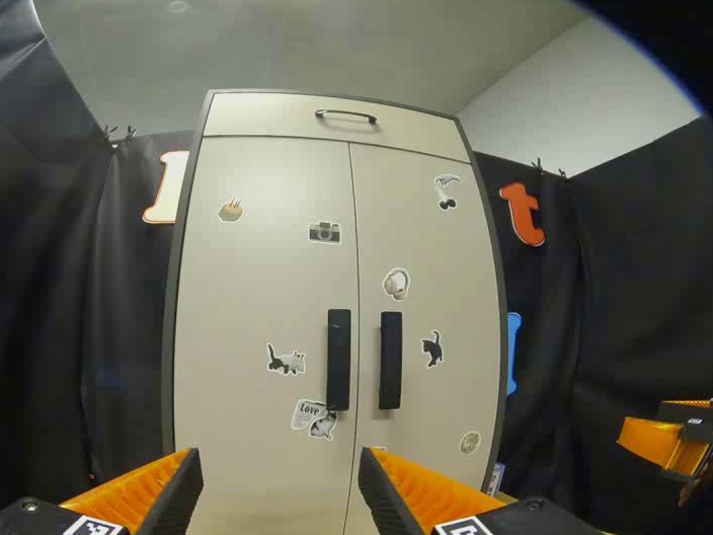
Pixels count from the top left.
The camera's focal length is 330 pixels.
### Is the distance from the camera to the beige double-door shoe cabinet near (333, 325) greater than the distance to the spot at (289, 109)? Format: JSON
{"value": false}

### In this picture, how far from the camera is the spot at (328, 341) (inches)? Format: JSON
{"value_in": 15.2}

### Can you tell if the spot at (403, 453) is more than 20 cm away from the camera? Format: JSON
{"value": true}

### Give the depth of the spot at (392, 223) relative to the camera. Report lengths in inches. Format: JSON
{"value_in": 19.8}

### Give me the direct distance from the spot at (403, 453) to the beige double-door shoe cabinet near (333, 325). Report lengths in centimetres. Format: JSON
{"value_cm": 24.4}

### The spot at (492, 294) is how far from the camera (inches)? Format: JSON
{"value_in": 20.6}

